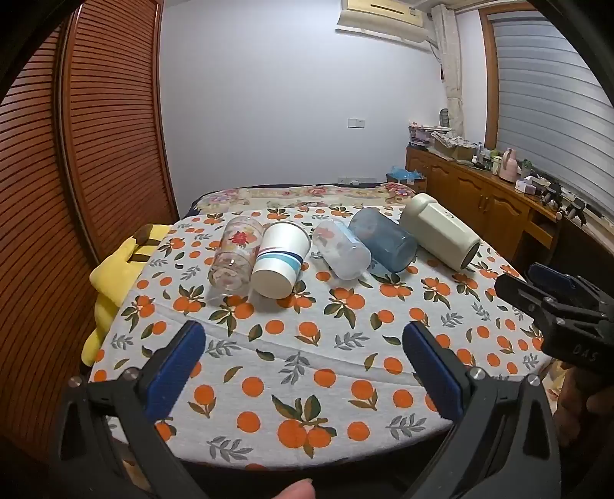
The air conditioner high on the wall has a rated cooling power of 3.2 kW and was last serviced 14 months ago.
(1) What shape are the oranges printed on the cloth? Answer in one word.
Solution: Round
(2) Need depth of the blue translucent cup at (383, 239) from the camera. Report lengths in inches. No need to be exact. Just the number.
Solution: 13
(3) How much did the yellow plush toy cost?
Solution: The photo doesn't show what the yellow plush toy cost.
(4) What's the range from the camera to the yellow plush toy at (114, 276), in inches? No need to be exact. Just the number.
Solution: 16
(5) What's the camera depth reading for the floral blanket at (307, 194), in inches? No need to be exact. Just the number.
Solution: 56
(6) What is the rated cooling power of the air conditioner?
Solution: The air conditioner's rated cooling power is 3.2 kW.
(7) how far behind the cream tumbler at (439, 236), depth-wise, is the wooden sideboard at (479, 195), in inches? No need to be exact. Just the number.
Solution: 39
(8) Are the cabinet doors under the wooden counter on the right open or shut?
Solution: Shut
